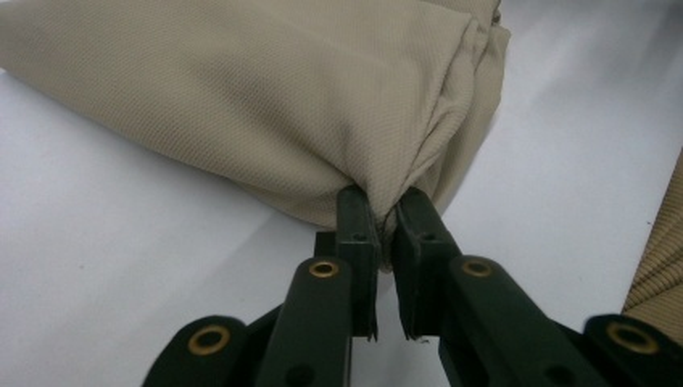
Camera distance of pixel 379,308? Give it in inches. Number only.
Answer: 5
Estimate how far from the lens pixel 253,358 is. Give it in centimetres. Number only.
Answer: 6
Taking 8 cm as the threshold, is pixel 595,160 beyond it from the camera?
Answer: Yes
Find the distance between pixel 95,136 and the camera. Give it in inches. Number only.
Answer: 5
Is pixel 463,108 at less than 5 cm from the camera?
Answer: No
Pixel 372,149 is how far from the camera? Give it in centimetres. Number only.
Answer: 9
